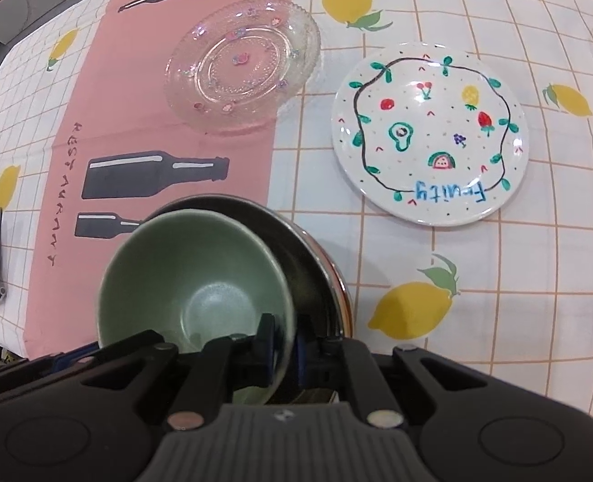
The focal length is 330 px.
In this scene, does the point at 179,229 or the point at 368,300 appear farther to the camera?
the point at 368,300

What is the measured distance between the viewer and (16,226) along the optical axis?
1.110 ft

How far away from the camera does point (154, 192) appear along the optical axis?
27.9 cm

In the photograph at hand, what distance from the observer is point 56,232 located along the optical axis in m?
0.31

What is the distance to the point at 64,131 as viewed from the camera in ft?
1.09

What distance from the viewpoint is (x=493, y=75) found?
207 mm

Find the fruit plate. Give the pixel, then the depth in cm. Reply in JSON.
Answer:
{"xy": [430, 133], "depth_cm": 22.1}

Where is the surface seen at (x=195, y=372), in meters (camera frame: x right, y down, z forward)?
(-0.025, 0.033, 0.078)

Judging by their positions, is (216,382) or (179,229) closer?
(216,382)

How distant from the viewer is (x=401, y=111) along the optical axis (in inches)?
9.02

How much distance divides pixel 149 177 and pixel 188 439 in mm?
276

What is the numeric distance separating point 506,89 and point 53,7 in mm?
2171

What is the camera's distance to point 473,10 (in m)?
0.23

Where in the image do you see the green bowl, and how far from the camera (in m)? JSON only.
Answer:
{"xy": [200, 272], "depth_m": 0.160}

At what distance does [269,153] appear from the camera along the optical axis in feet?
0.84

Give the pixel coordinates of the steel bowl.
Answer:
(314,254)

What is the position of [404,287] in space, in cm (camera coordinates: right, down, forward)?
(7.2, 3.1, 21.8)

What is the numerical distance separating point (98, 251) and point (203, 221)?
0.699 ft

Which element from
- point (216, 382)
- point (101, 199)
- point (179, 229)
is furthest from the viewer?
point (101, 199)

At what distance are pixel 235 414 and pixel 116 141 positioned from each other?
1.080 ft
